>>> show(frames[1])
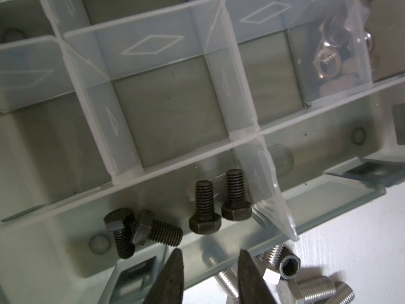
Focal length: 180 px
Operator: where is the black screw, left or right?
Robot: Left.
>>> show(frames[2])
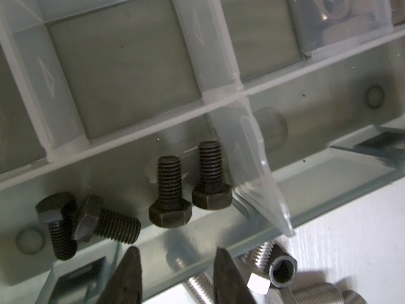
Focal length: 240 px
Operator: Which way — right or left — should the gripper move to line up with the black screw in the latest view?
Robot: Left.
